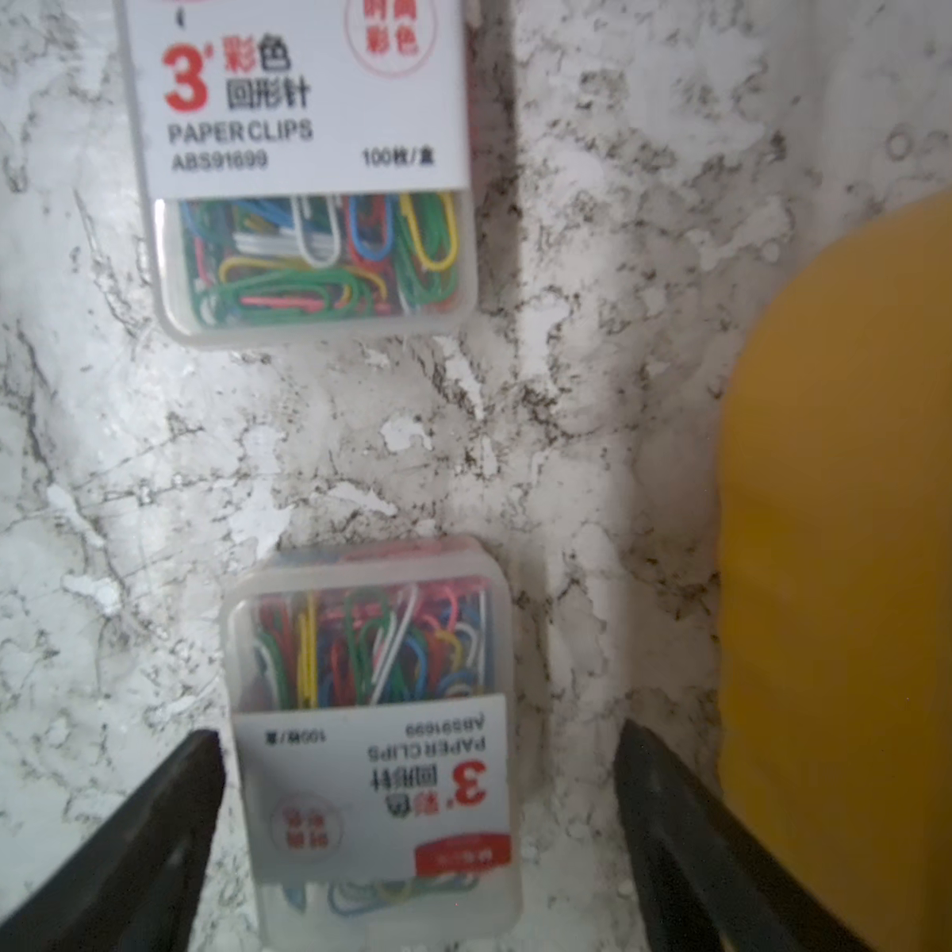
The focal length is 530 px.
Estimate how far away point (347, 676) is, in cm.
9.2
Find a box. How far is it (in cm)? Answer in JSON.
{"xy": [875, 495], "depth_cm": 6.6}
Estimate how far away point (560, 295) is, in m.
0.110
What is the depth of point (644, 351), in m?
0.112
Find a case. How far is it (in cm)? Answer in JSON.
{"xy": [365, 642], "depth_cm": 9.2}
